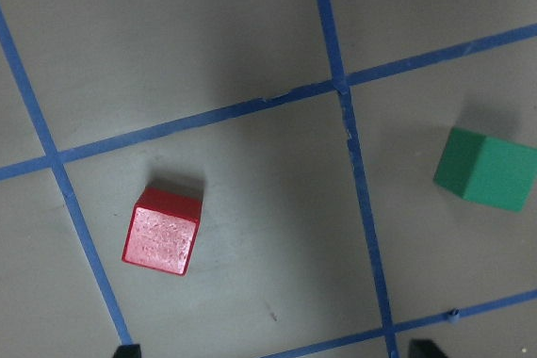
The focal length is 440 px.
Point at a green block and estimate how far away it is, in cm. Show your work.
Position in the image: (490, 170)
Endpoints: (478, 202), (495, 139)
Size in the image = sqrt((495 - 478)^2 + (202 - 139)^2) = 65 px
Physical size: about 4.7 cm
Distance from the camera = focal length * physical size / size in the image = 440 * 4.7 / 65 = 31.8 cm
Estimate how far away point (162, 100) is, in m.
0.35
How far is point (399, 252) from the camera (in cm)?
39.5
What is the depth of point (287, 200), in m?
0.38
